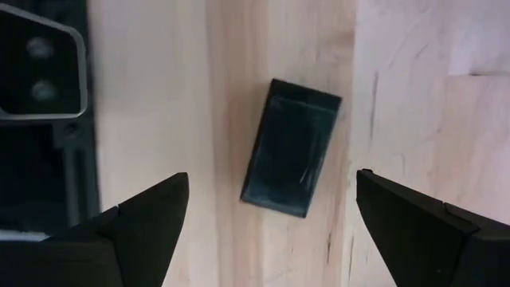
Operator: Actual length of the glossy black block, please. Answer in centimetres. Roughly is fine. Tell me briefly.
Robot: 6 centimetres.
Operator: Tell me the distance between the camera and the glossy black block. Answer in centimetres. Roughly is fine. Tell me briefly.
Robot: Roughly 12 centimetres from the viewpoint.
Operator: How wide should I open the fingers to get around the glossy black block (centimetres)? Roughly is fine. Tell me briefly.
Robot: My estimate is 3 centimetres.
